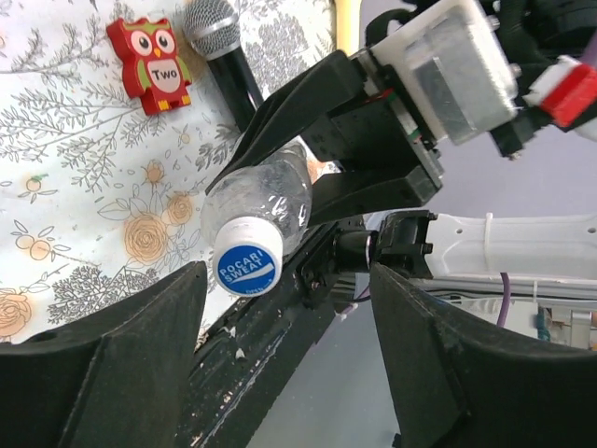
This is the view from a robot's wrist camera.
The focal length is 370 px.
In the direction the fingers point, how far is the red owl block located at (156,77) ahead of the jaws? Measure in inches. That'd be 7.5 in.
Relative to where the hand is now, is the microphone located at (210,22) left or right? The microphone located at (210,22)? left.
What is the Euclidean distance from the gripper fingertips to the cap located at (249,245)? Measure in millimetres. That's about 19 mm.
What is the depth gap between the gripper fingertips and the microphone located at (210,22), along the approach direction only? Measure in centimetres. Roughly 24.4 cm.
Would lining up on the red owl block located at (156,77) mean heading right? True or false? false
